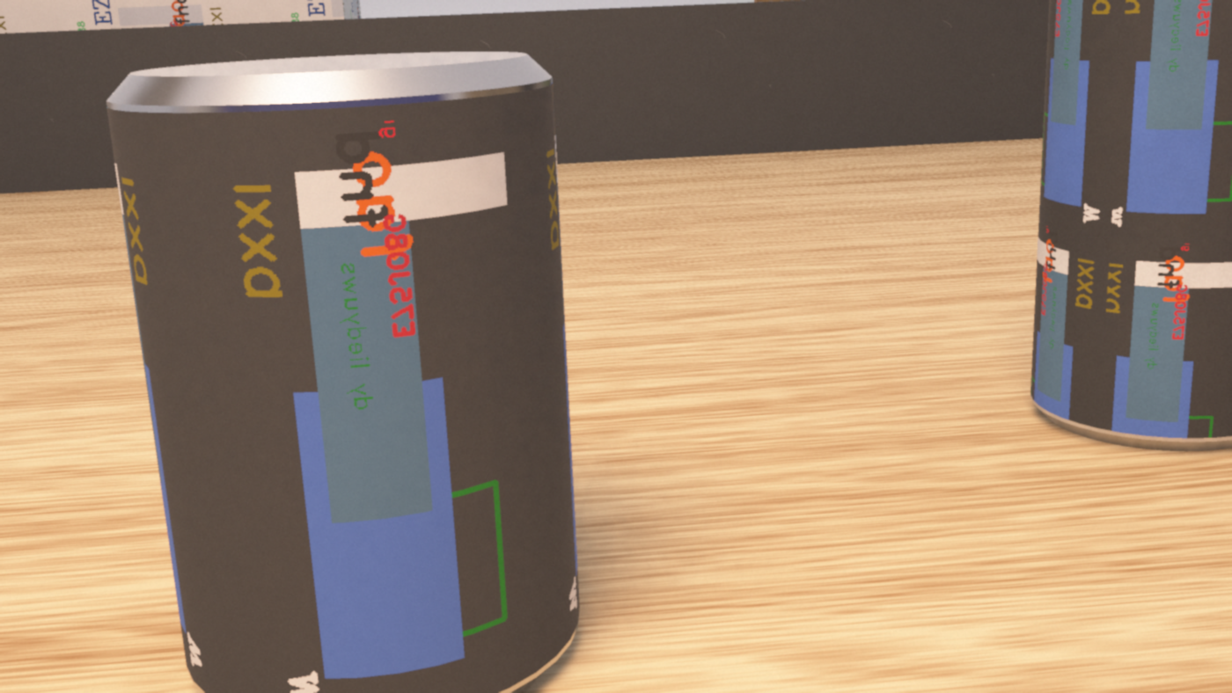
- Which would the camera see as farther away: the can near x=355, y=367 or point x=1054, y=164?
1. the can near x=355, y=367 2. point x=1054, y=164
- 2. point x=1054, y=164
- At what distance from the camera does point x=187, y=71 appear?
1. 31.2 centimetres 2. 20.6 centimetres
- 2. 20.6 centimetres
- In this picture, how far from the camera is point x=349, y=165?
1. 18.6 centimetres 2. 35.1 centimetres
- 1. 18.6 centimetres
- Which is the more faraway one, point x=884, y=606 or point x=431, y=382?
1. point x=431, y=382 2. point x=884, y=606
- 2. point x=884, y=606
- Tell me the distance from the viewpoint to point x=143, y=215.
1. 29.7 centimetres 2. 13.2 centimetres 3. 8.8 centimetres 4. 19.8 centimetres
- 4. 19.8 centimetres
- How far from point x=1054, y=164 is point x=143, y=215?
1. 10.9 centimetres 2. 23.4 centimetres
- 2. 23.4 centimetres
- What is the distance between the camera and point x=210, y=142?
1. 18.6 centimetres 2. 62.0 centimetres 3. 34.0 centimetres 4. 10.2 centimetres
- 1. 18.6 centimetres
